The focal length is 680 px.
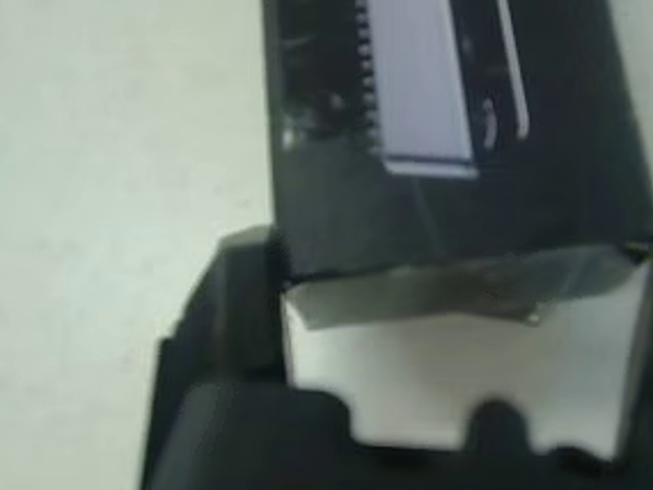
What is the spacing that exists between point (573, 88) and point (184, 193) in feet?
0.305

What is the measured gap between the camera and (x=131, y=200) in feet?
0.530

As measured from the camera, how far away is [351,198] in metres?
0.096

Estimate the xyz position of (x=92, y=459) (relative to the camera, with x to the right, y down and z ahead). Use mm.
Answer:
(-45, 42, 140)

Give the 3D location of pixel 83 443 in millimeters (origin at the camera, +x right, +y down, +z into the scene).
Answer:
(-47, 39, 141)

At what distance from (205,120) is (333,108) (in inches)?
2.83

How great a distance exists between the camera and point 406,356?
0.132 metres

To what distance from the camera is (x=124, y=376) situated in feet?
0.477

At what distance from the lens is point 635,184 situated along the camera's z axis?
0.089 metres

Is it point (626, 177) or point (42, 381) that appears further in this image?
point (42, 381)

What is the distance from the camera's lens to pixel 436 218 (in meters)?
0.092

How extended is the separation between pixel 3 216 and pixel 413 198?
0.111 m

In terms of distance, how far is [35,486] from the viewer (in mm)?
140

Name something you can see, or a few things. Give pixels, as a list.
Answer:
- lid (441, 24)

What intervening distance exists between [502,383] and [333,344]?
1.37 inches

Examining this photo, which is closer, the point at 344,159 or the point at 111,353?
the point at 344,159

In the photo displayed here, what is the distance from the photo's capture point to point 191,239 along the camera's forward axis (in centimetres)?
15.4

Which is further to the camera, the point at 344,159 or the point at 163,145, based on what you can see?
the point at 163,145
